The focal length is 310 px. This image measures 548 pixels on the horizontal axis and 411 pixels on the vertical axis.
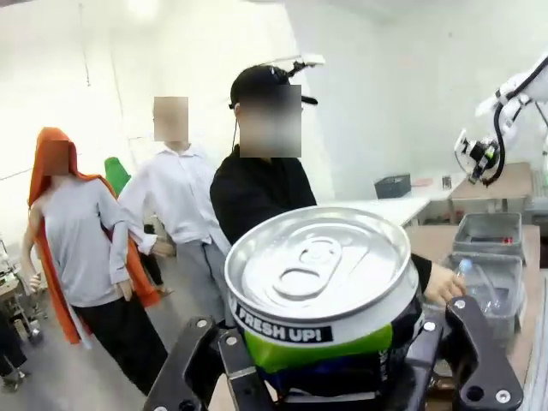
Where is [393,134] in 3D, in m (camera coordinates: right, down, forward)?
(1.286, -0.828, 3.127)

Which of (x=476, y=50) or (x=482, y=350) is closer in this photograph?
(x=482, y=350)

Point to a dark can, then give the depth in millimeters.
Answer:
[321,282], 89 millimeters

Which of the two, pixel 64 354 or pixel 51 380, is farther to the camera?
pixel 64 354

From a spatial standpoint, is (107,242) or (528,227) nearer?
(528,227)

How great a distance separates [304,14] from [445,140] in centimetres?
208.8

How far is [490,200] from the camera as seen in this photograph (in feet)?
5.53

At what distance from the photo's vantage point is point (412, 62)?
3.07 m

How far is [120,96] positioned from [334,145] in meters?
2.53

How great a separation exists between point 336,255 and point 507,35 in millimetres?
3672

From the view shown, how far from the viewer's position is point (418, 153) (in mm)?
3388

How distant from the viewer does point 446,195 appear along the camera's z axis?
182.7 centimetres

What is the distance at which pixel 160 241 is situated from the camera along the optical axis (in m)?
1.35

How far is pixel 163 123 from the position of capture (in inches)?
49.97

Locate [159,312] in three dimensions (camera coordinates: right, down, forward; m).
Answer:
(-1.149, 1.016, 2.847)

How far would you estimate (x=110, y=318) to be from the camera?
116.5 cm

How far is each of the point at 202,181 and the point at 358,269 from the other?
129.0 centimetres

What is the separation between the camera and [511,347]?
44.1cm
